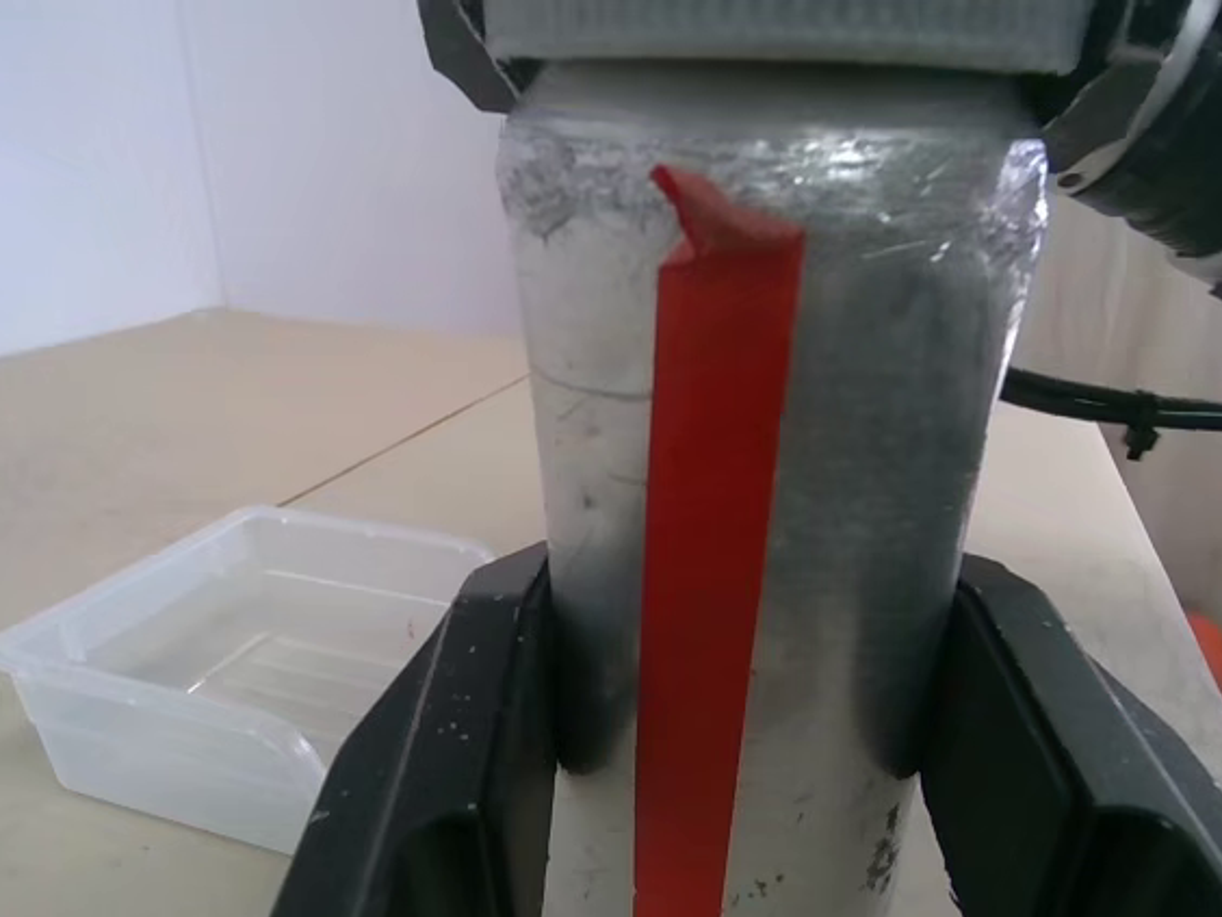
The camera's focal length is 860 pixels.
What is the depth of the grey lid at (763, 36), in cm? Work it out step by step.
True span ≈ 4.4 cm
Edge pixels: (488, 36), (1082, 36)
Span in pixels = 1082 − 488 = 594 px
Distance = focal length × true span / span in pixels = 860 × 4.4 / 594 = 6.4 cm
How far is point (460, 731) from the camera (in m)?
0.07
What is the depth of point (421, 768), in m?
0.06
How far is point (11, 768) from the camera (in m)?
0.24
